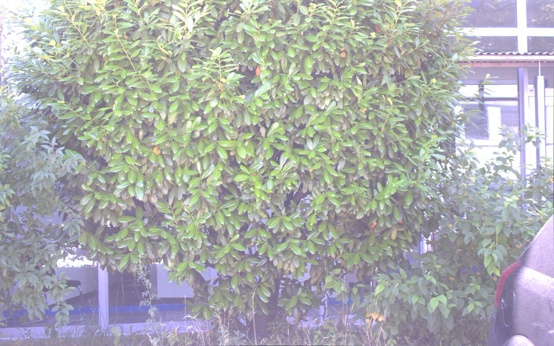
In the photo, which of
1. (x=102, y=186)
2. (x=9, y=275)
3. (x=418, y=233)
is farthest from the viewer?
(x=418, y=233)

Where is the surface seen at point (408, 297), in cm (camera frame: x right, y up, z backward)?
(94, -89, -696)

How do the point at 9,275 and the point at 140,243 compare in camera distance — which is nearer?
the point at 9,275

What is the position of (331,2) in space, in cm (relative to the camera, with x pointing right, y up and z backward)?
(39, 116, -691)

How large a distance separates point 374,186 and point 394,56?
0.92 meters

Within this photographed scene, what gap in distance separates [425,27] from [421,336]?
7.79 feet

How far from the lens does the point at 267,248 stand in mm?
6928

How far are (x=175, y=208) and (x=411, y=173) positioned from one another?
171 centimetres

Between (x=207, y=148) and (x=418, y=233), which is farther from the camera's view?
(x=418, y=233)

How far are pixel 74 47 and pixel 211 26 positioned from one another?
1172mm

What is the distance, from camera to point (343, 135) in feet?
21.8

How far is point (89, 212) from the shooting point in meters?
6.72

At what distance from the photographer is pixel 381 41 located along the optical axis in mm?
6733

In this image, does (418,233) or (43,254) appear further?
(418,233)

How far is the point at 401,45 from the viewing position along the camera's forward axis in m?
6.91

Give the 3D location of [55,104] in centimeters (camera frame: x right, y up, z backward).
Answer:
(-165, 49, -741)

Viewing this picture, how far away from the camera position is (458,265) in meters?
7.96

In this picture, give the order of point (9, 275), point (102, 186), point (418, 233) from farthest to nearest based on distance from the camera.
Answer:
point (418, 233) > point (102, 186) > point (9, 275)

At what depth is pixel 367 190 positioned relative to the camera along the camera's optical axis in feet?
23.1

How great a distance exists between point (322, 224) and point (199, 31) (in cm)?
159

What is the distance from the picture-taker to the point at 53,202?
6.75 m

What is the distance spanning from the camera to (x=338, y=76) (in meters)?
6.88

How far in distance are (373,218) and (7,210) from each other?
8.17 feet
